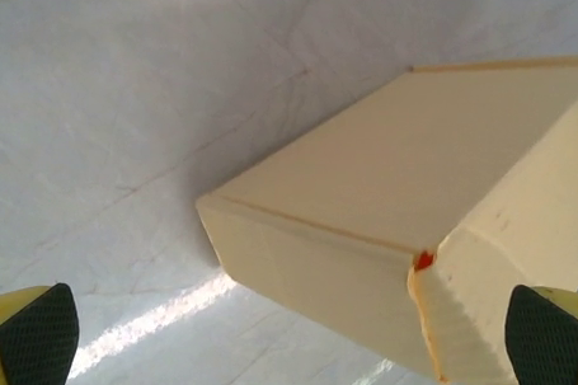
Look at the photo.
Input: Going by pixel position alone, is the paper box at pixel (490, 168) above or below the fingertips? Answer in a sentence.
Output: In the picture, the paper box at pixel (490, 168) is above the fingertips.
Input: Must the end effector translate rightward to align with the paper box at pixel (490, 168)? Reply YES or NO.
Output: YES.
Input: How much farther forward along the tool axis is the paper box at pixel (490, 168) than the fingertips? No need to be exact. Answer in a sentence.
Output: Measured along the approach axis, the fingertips are short of the paper box at pixel (490, 168) by 6 centimetres.
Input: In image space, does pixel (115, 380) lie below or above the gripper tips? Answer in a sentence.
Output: Pixel (115, 380) appears below the gripper tips in the shot.
